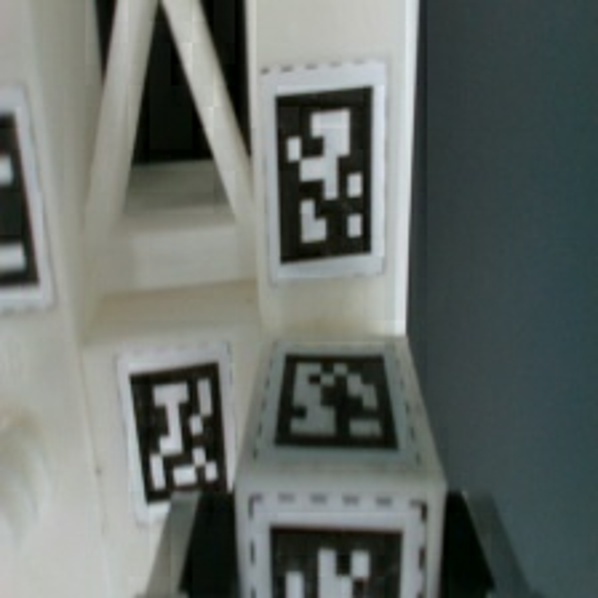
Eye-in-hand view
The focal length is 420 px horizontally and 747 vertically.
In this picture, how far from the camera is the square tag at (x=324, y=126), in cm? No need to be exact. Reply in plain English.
Close to 9 cm.

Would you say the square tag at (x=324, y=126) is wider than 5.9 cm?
no

